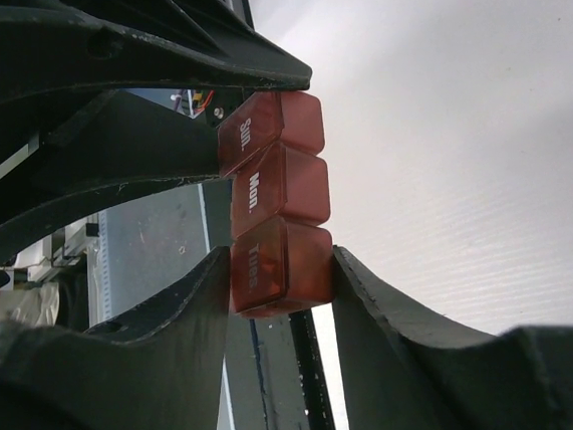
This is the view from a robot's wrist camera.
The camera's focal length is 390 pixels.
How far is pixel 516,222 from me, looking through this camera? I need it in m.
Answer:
~0.263 meters.
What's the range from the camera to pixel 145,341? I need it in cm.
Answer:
~3.4 centimeters.
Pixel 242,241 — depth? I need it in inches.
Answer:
~5.6 inches.
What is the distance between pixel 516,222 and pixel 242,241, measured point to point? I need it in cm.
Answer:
~20.9 centimeters.
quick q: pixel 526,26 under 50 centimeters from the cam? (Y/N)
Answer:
Y.
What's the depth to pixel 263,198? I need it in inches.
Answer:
~5.4 inches.
